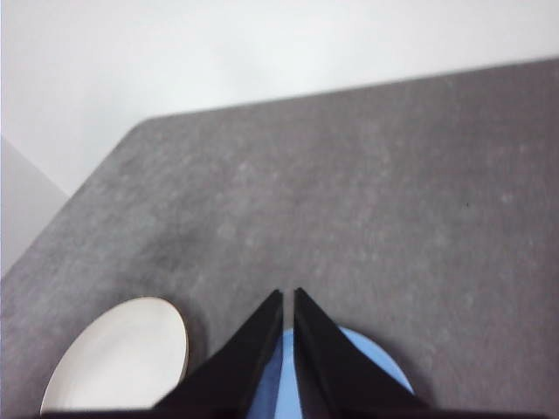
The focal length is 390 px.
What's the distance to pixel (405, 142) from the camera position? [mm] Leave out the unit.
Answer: 584
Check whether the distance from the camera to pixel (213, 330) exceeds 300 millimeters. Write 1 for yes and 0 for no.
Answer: 1
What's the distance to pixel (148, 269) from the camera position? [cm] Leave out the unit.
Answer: 61.6
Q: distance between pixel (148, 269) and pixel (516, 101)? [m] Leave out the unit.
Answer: 0.593
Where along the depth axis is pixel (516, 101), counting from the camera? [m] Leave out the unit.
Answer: 0.553
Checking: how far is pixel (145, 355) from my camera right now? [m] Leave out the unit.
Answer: 0.496
